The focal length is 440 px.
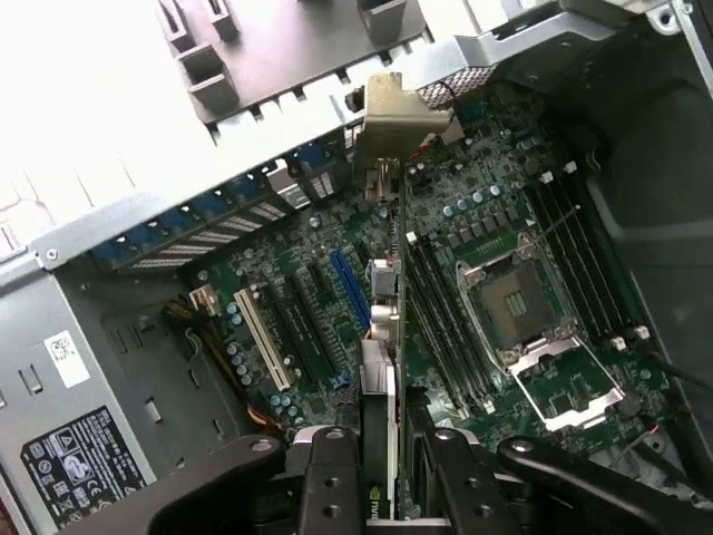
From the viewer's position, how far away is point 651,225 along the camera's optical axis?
307mm

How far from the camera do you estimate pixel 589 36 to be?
0.220 meters

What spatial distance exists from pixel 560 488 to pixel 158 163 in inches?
14.92

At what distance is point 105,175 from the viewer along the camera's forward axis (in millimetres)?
374

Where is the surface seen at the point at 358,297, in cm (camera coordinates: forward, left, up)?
(35.2, -0.2, -1.9)

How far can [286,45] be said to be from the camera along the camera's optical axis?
36.7cm

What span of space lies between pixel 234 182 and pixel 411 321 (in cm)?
18.7

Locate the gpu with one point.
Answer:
[380, 334]

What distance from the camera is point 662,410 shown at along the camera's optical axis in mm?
361

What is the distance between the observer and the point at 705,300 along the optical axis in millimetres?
286

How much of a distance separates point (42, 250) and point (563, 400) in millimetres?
374

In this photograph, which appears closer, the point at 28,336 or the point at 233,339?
the point at 28,336

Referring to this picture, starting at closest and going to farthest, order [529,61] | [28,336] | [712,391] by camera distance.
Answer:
[28,336], [529,61], [712,391]

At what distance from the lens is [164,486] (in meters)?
0.083

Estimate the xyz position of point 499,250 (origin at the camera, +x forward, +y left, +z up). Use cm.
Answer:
(35.7, -11.8, 1.9)

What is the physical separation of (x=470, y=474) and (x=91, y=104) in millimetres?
420

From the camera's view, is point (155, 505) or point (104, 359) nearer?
point (155, 505)

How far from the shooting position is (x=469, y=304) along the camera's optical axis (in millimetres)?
357
